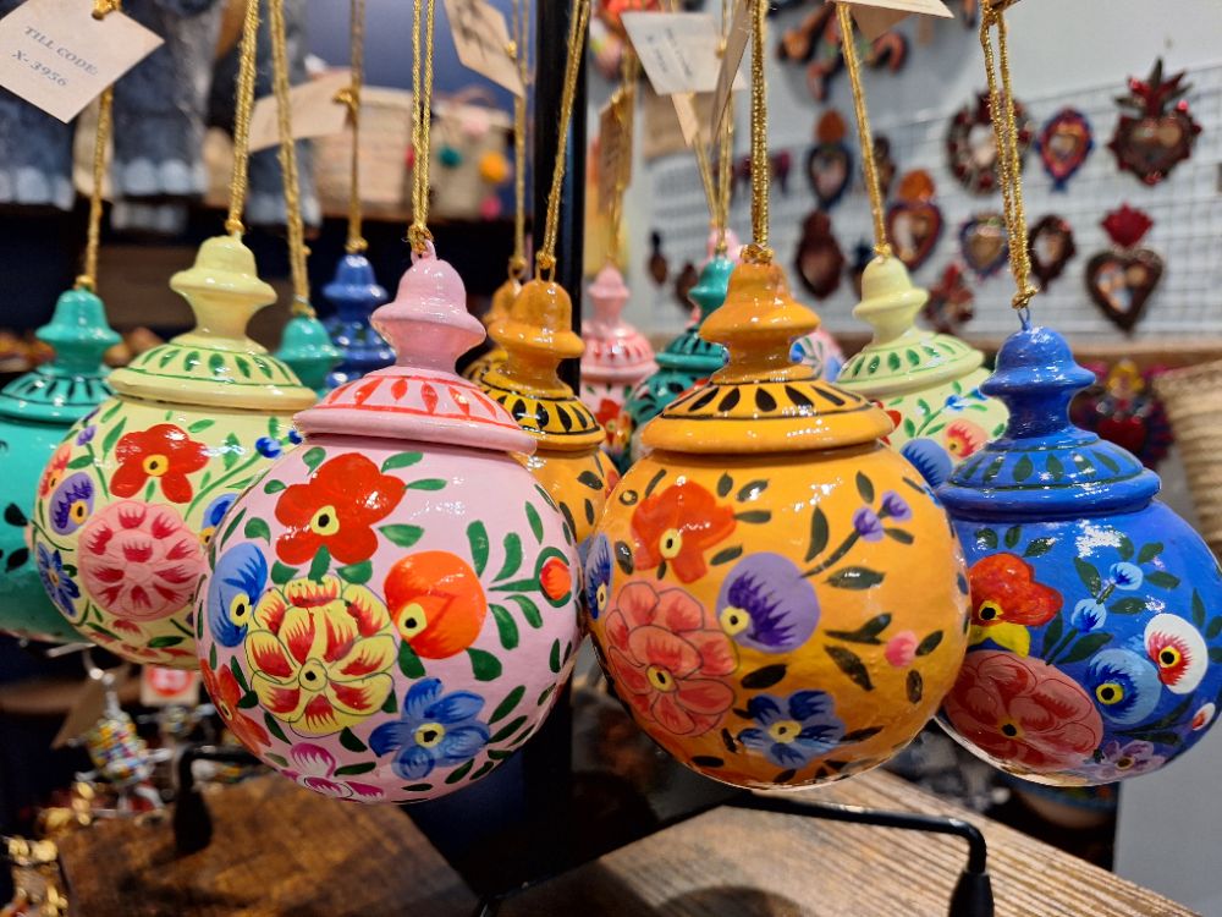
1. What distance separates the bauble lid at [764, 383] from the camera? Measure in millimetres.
241
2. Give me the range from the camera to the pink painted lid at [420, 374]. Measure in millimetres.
247
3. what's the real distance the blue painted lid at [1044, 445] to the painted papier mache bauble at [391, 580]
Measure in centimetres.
13.1
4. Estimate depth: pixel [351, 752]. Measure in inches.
9.1
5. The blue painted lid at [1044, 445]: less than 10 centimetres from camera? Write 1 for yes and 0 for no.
0
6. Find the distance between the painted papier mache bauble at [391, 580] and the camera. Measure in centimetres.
22.5
